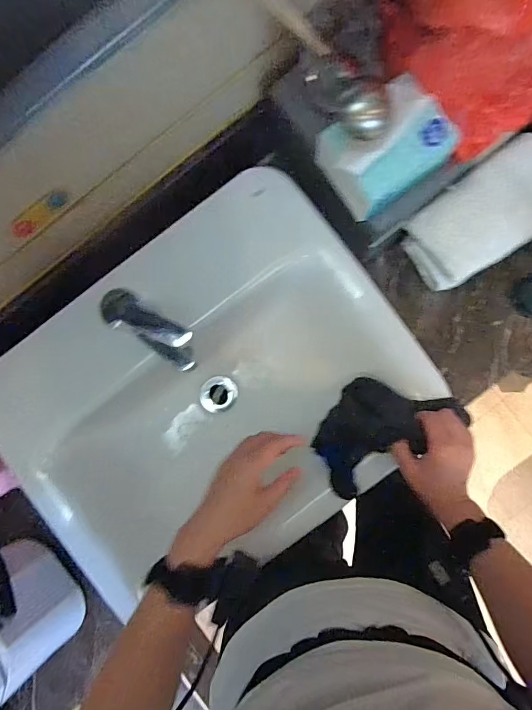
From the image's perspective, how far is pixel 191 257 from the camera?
0.587 m

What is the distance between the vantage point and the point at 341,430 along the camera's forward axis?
21.56 inches

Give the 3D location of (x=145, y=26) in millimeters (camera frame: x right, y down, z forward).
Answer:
(-101, -277, 393)

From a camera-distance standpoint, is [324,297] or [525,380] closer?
[324,297]

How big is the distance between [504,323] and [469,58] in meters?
0.342

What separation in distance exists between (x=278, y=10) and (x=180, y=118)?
15.1 centimetres

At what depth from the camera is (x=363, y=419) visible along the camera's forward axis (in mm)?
537

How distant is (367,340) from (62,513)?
0.493 m

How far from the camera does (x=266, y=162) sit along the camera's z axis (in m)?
0.670

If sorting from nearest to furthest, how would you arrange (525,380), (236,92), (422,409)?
(422,409)
(236,92)
(525,380)

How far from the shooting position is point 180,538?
0.395 m

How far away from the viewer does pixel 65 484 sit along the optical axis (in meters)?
0.577

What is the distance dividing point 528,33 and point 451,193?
177 millimetres

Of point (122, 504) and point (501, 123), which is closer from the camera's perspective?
point (501, 123)

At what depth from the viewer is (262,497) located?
16.04 inches

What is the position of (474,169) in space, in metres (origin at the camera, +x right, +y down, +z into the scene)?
(0.272, -0.239, 0.558)

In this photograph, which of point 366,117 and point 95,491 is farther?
point 95,491

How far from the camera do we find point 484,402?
1220 mm

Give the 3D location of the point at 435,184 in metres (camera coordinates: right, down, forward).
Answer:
(0.220, -0.216, 0.554)

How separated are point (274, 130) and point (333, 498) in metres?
0.527

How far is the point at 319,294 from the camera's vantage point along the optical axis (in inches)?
24.70

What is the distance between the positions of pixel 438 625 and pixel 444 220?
488 millimetres

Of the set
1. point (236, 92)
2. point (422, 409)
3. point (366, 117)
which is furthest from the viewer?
point (236, 92)
